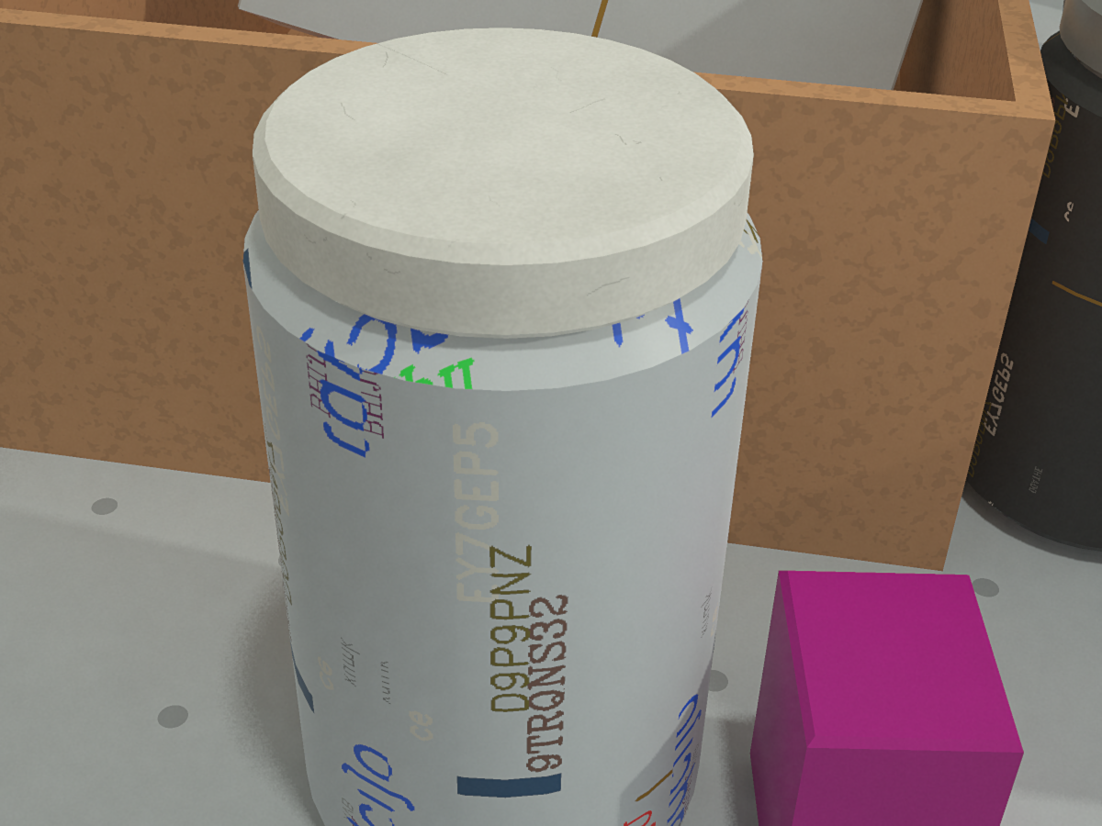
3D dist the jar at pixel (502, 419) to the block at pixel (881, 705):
9 centimetres
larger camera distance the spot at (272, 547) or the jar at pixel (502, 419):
the spot at (272, 547)
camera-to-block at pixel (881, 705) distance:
25 centimetres
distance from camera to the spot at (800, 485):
35 centimetres
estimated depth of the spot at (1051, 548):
37 centimetres
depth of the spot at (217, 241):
34 centimetres
